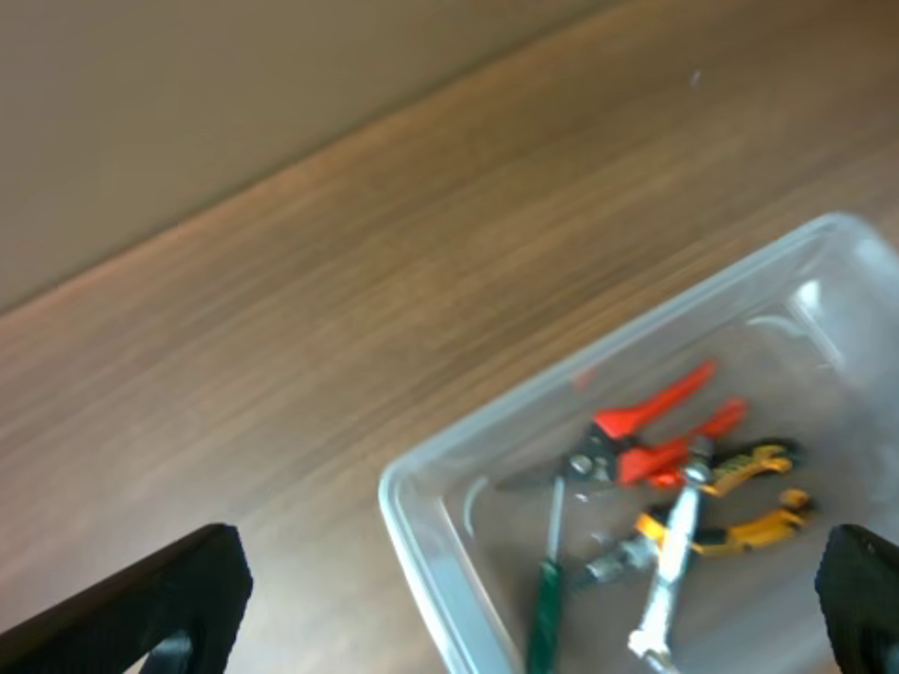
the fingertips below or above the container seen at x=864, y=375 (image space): below
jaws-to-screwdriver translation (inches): right 0.2, down 9.7 and forward 7.6
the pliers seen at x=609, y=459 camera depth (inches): 15.8
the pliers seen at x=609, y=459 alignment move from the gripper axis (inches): right 1.8 and down 6.9
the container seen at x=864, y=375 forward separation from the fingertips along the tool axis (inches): 11.6
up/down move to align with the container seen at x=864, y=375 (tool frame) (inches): down 5.3
